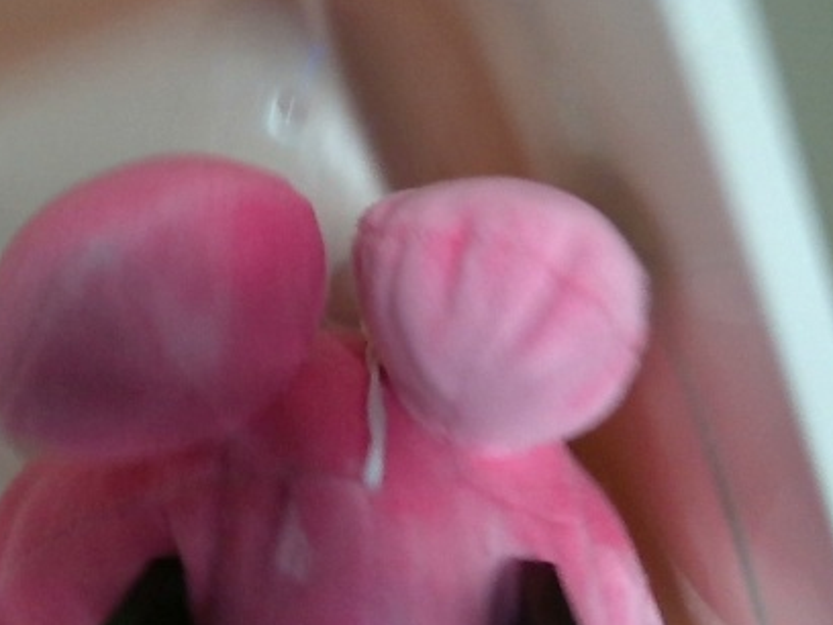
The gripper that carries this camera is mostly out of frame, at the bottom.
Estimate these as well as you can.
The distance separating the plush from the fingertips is 3cm.
